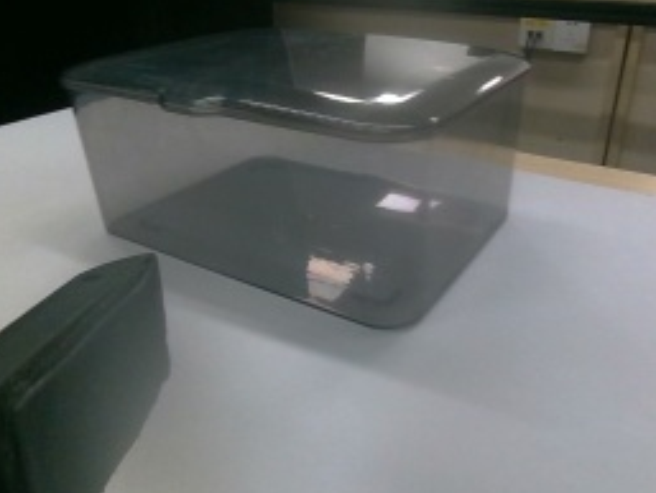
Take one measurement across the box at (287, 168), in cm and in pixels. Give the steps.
Real size ~ 24.8 cm
Edge pixels: (85, 143), (505, 196)
Size in pixels = sqrt((505 - 85)**2 + (196 - 143)**2) = 423 px
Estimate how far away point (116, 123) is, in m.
0.298
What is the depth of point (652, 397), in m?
0.228
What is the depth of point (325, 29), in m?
1.696
